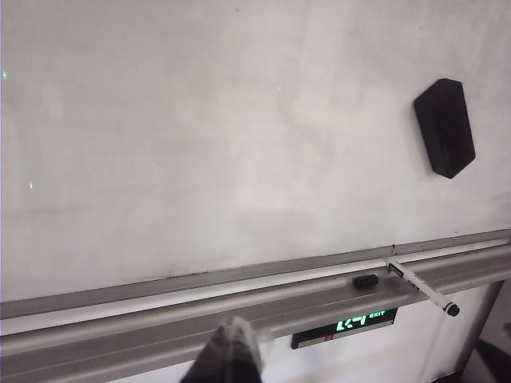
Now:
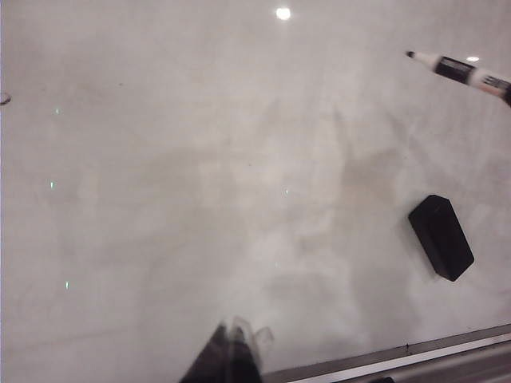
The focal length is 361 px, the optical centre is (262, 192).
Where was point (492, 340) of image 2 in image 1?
[477, 245]
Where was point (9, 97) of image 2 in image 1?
out of view
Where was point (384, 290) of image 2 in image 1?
[377, 186]
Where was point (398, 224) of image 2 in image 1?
[401, 112]
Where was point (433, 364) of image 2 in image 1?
[418, 264]
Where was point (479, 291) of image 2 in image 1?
[473, 194]
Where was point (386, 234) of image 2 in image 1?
[386, 122]
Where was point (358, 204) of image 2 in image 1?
[360, 82]
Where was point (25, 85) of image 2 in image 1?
out of view
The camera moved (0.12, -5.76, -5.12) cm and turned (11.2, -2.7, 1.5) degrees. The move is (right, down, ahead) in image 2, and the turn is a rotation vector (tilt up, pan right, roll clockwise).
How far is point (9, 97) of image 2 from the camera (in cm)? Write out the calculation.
In image 1: out of view, so can't triangulate
Estimated depth ≈ 28.4 cm
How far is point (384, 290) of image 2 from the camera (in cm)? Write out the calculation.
In image 1: (377, 186)
Lens distortion: small
Corrected for the turn = (377, 186) rotated by (-11.2, 2.7, -1.5) degrees = (399, 254)
Shift in y = 254 - 290 = -36 px
Pixels from centre = 254 - 192 = 62 px
Depth = (focal length · move down - pixels from centre · move ahead) / shift = (361 · (-5.76) - 62 · (-5.12)) / (-36) = (-2079.36 - (-317.44)) / (-36) = -1761.92 / (-36) = 48.9 cm
